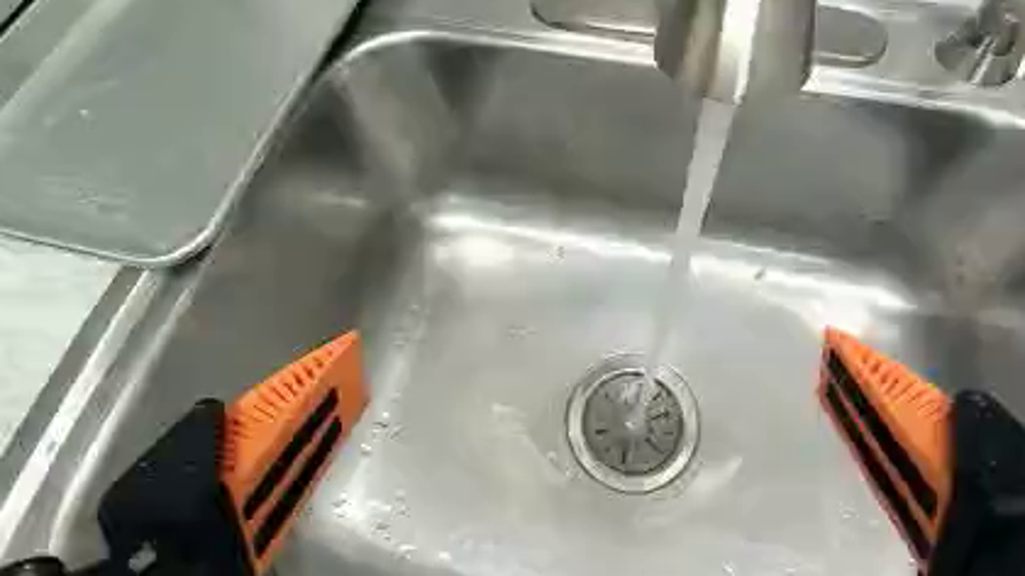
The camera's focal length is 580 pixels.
Scanning the picture left to right like English text, which would you reach first, the tap or the round drain?
A) the round drain
B) the tap
A
To move the round drain onto the spot of the tap by the shortest path, which way does it go in the image, right or left?
A) left
B) right
B
